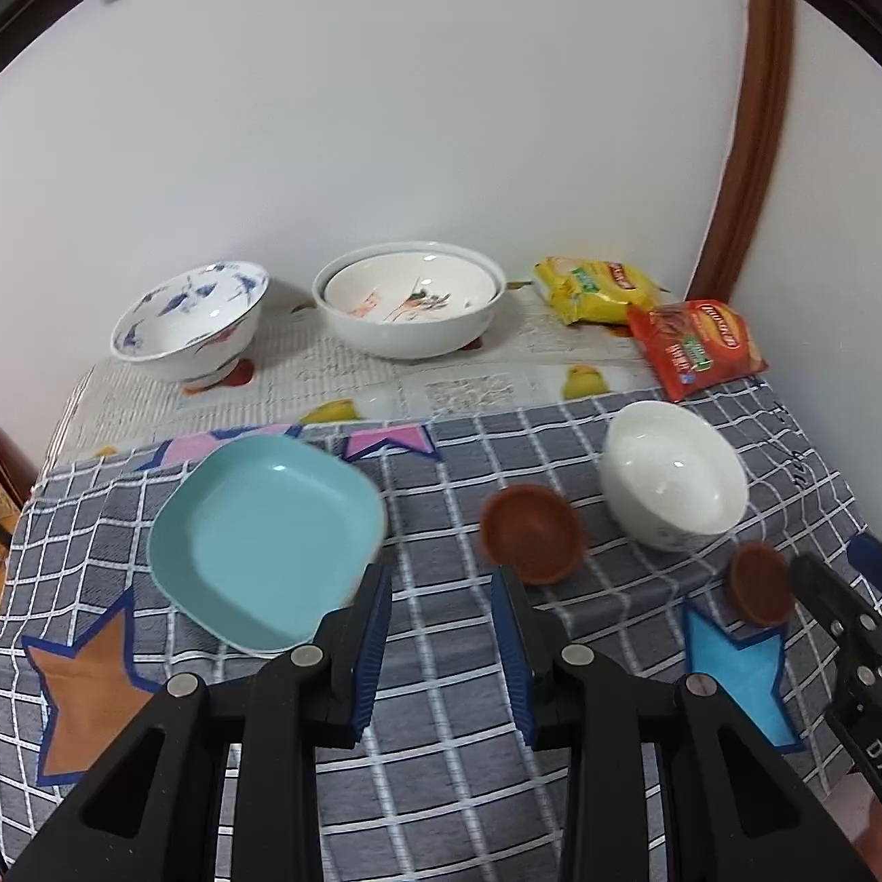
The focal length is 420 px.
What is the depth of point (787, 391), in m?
0.493
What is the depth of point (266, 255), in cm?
42.1
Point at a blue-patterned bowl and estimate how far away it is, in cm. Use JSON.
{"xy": [193, 330], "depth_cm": 41.1}
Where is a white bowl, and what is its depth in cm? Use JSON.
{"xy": [675, 475], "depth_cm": 30.4}
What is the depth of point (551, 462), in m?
0.333
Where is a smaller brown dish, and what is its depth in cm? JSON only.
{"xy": [761, 584], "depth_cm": 24.0}
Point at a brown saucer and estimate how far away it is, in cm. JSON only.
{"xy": [532, 533], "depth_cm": 28.2}
